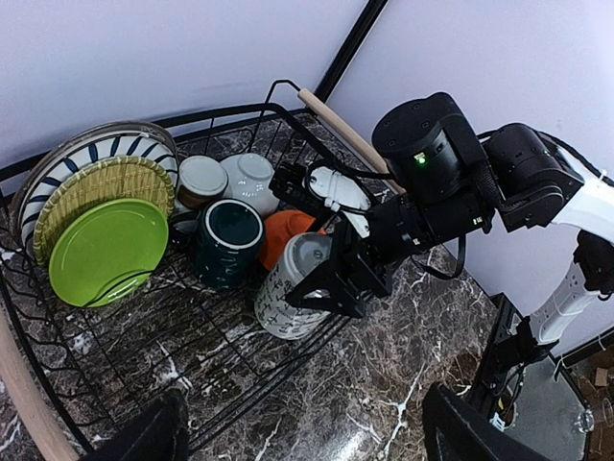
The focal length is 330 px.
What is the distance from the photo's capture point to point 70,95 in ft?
1.157

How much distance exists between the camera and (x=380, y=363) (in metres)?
0.471

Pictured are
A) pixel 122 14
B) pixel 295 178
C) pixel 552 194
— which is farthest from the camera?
pixel 122 14

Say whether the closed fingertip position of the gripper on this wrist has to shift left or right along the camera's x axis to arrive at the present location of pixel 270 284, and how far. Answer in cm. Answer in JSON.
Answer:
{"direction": "left", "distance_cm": 3.5}

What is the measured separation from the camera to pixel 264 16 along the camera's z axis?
1.647ft

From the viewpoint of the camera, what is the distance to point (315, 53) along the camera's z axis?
2.307 ft

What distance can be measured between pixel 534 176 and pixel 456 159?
0.065 metres

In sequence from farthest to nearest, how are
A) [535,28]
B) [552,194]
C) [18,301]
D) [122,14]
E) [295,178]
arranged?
[535,28] > [122,14] > [18,301] > [295,178] > [552,194]

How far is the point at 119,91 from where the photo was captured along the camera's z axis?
41.6cm

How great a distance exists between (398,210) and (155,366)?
31.3 centimetres

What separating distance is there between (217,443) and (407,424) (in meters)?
0.282

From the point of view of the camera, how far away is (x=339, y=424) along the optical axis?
384mm

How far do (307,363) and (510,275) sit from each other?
2.003 feet

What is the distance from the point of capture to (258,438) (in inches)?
13.21

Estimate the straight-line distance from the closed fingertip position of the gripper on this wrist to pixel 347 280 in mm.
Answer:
200

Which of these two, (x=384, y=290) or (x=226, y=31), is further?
(x=226, y=31)

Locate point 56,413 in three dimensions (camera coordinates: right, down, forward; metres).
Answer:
(-0.263, 0.197, 0.250)

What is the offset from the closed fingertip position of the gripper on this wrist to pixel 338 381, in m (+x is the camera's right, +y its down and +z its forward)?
(0.052, 0.155, 0.333)

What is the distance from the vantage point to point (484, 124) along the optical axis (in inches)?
24.94

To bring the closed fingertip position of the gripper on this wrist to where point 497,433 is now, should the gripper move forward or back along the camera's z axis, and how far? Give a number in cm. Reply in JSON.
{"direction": "back", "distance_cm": 3.5}

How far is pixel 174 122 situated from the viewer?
37.2 centimetres

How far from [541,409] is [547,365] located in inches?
5.93

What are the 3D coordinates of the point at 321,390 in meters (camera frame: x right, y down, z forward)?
(0.031, 0.213, 0.407)

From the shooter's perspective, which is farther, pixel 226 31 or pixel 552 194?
pixel 226 31

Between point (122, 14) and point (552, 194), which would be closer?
point (552, 194)

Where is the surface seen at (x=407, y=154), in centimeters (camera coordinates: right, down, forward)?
(7.2, -5.1, 20.7)

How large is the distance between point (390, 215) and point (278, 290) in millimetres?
150
